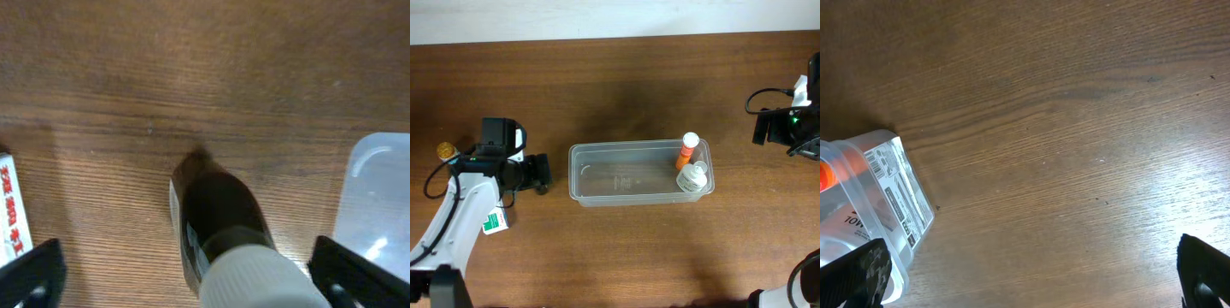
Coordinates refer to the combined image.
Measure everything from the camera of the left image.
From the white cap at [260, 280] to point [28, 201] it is 14.4 centimetres.
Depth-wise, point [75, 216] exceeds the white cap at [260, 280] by 9.6 centimetres.
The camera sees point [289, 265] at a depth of 6.8 centimetres.
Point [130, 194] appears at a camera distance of 16.2 centimetres.
